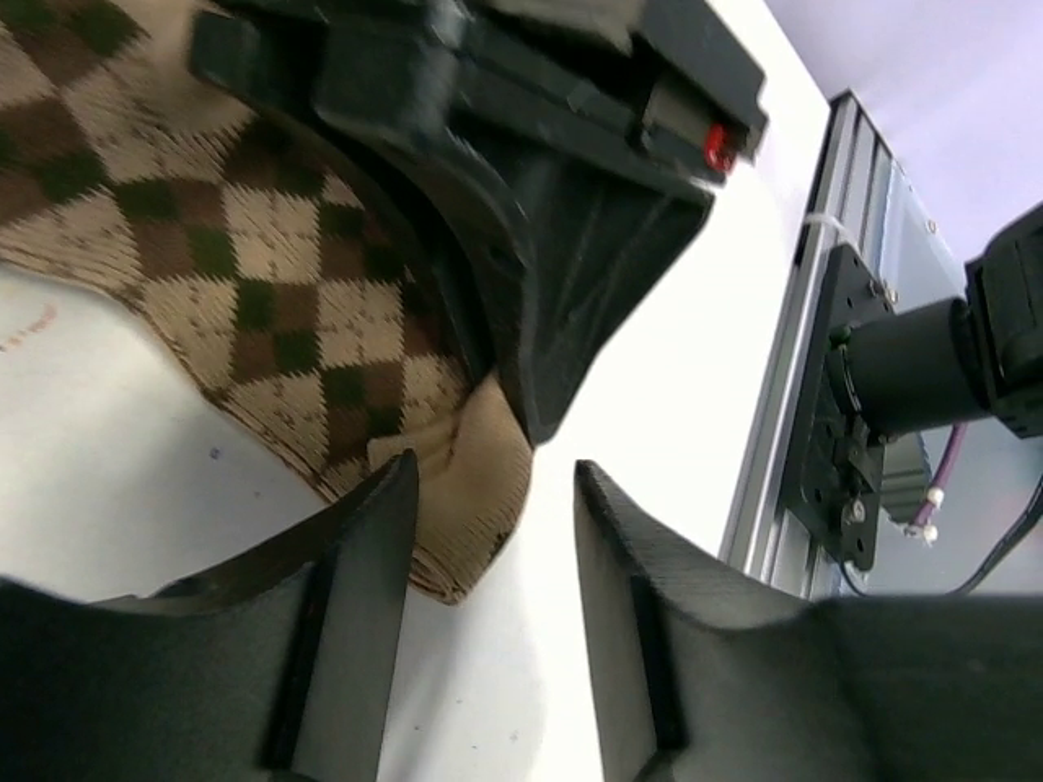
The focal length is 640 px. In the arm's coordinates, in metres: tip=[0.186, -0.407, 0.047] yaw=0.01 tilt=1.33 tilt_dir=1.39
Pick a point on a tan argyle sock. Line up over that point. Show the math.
Tan argyle sock: pixel (150, 194)
Spot straight below the gripper: (451, 485)
Error right in the picture ≈ -0.080 m
Error up in the picture ≈ 0.057 m
Picture right, in the arm's axes = (cos(yaw), sin(yaw)) = (cos(0.01), sin(0.01)) = (1.000, 0.010)
Picture up, in the arm's axes = (-sin(yaw), cos(yaw)) = (-0.010, 1.000)
Move = error right × picture right + error up × picture up = -0.080 × (1.000, 0.010) + 0.057 × (-0.010, 1.000) = (-0.081, 0.056) m
New position = tip + move = (0.186, -0.407) + (-0.081, 0.056) = (0.105, -0.351) m
Distance to move = √((-0.081)² + 0.056²) = 0.098 m
Lined up already (within 0.02 m)? 0.098 ≥ 0.02, so no
